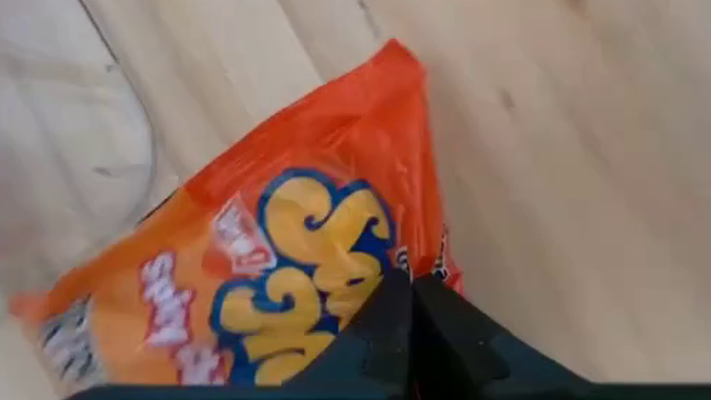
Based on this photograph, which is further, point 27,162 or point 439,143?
point 27,162

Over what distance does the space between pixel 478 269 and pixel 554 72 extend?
0.195 feet

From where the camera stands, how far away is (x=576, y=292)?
0.13 meters

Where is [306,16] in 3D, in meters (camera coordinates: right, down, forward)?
(-0.015, -0.056, 0.143)

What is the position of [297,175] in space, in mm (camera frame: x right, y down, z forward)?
(-14, -6, 114)

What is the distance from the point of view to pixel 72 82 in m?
0.17

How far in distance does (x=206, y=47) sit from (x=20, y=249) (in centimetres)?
11.0

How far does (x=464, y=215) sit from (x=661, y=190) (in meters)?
0.05

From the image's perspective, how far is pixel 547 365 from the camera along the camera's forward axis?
0.203ft

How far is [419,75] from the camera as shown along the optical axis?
117 mm

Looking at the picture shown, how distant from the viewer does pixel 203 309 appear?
0.12 meters

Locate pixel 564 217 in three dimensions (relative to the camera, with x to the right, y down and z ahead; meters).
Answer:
(0.059, 0.005, 0.128)

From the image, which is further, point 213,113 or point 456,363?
point 213,113

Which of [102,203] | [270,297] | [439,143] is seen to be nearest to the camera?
[270,297]

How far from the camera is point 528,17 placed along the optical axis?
0.415ft

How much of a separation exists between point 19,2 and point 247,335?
154 mm

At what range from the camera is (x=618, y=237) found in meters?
0.12

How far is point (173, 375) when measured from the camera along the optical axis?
0.378 ft

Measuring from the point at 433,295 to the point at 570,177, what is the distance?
64mm

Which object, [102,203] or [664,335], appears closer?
[664,335]

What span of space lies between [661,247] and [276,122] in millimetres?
108

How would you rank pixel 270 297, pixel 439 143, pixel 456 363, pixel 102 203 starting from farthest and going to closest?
pixel 102 203 > pixel 439 143 > pixel 270 297 > pixel 456 363

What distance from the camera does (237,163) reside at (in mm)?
120
